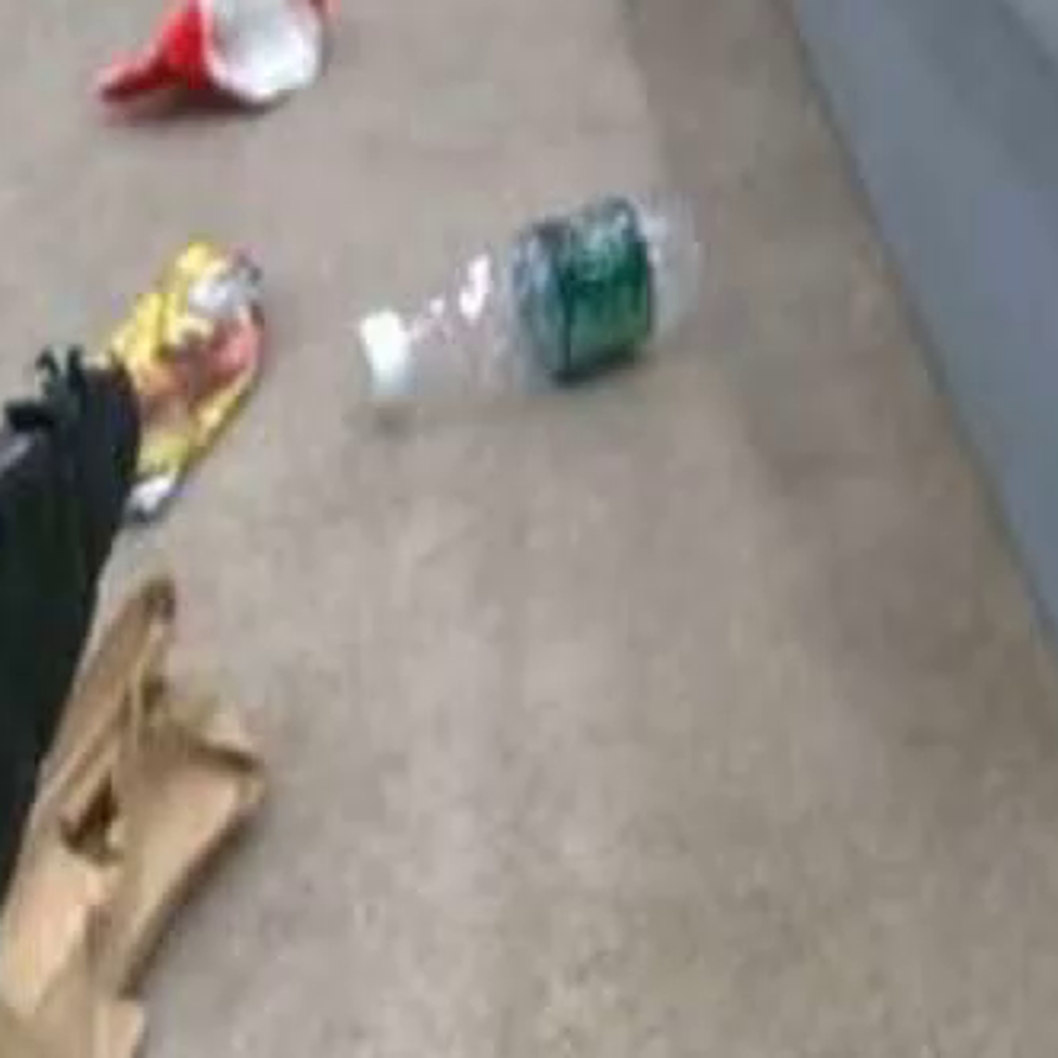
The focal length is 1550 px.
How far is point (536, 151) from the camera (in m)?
0.98
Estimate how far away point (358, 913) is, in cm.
57.1
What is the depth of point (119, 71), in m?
0.99
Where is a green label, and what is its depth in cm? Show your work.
Pixel: (587, 282)
Endpoints: (523, 314), (653, 270)
Span in pixels = √((653 - 523)² + (314 - 270)²) = 137 px
True span ≈ 6.8 cm
Distance from the camera = focal length × true span / span in pixels = 1550 × 6.8 / 137 = 76.9 cm
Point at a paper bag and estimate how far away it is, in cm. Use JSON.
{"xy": [154, 775], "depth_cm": 57.2}
